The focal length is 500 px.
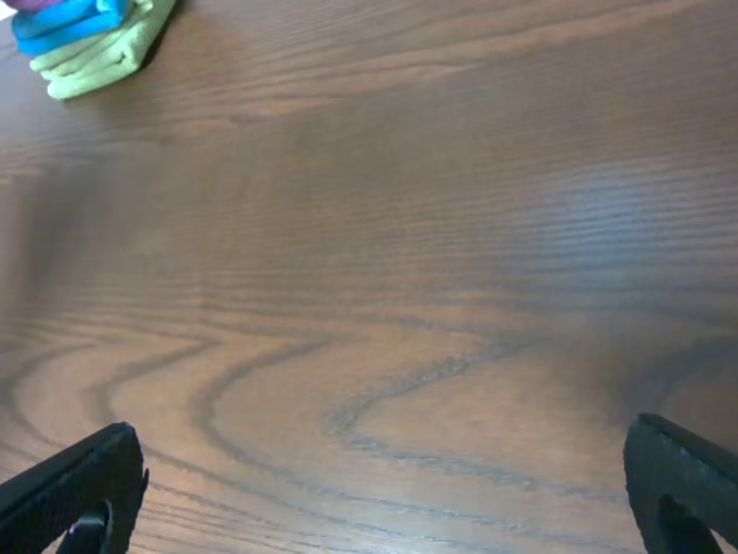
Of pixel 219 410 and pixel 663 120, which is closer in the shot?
pixel 663 120

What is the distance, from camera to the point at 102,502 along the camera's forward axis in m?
0.08

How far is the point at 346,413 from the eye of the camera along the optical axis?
26.0 cm

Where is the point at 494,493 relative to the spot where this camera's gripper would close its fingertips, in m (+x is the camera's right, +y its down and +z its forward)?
(0.054, 0.059, 0.120)

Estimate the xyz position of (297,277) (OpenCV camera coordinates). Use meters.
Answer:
(-0.044, 0.000, 0.310)

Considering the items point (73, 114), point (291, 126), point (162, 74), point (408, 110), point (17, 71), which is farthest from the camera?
point (17, 71)

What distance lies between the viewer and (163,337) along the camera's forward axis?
34.0 centimetres

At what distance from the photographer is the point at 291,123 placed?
1.216ft

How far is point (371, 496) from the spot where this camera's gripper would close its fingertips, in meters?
0.16

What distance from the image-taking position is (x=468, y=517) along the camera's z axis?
215mm

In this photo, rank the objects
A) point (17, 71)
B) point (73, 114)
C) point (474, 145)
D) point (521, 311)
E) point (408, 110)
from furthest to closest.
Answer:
point (17, 71) → point (73, 114) → point (408, 110) → point (474, 145) → point (521, 311)

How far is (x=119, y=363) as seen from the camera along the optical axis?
34.8 centimetres

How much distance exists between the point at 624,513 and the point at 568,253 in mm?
115

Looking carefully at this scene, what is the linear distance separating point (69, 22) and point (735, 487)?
2.002 ft

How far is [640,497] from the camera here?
9.0 cm

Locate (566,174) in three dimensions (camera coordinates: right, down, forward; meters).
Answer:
(0.103, -0.053, 0.258)

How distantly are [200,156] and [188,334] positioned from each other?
155 mm

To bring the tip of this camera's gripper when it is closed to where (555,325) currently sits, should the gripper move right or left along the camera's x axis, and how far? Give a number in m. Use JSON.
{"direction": "right", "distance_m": 0.086}

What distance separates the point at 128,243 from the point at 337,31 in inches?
9.33

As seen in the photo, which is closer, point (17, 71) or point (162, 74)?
point (162, 74)

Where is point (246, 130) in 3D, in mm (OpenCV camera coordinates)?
(-96, -115, 391)

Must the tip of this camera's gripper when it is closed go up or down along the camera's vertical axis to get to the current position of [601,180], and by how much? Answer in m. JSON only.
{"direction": "up", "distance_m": 0.083}

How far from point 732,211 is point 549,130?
0.10 metres

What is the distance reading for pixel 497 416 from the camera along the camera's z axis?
22.6 cm

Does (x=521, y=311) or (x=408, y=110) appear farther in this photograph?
(x=408, y=110)

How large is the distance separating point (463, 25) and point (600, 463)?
28.1cm

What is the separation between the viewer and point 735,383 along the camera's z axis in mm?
193
